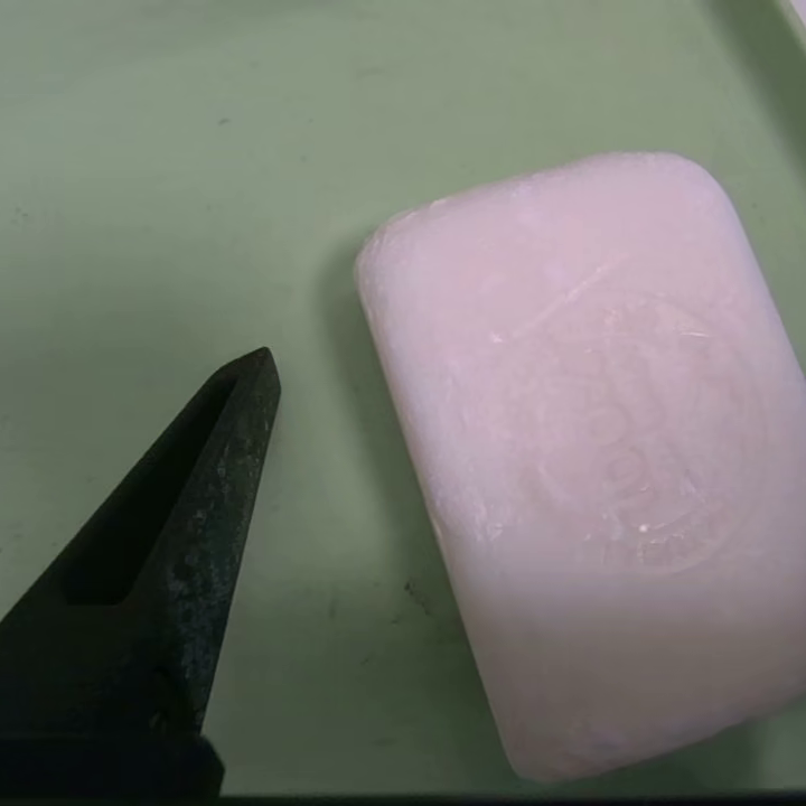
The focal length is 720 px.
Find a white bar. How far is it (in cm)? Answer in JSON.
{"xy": [615, 459], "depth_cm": 9.9}
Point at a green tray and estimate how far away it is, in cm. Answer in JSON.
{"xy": [5, 224], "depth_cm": 12.4}
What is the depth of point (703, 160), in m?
0.137
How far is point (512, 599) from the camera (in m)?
0.096
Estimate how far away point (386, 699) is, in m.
0.116
